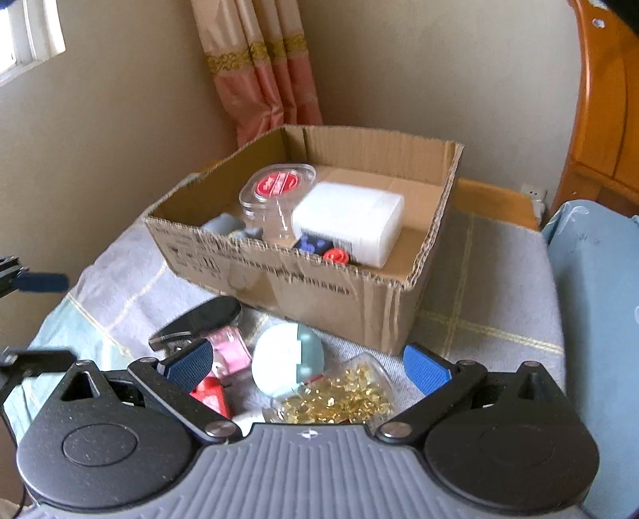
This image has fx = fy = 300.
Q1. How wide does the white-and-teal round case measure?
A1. Approx. 0.055 m.

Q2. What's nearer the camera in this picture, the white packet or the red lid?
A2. The white packet.

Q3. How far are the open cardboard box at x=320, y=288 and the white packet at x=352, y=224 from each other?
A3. Approx. 0.070 m.

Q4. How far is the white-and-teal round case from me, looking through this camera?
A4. Approx. 0.196 m.

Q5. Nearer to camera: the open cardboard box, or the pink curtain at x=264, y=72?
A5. The open cardboard box.

